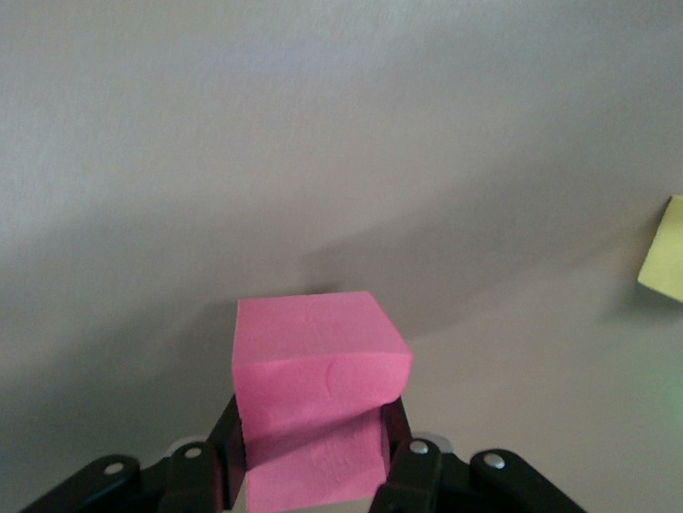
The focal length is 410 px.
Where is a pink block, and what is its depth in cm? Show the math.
Position in the image: (321, 358)
Edges: (238, 407), (398, 395)
Size in pixels = sqrt((398 - 238)**2 + (407 - 395)**2) = 160 px
Real size ~ 5.0 cm
Distance = focal length * real size / size in pixels = 410 * 5.0 / 160 = 12.8 cm
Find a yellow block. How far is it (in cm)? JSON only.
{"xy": [660, 275], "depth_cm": 25.5}
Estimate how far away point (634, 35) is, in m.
0.217
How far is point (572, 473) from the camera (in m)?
0.323
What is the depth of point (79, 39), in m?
0.183
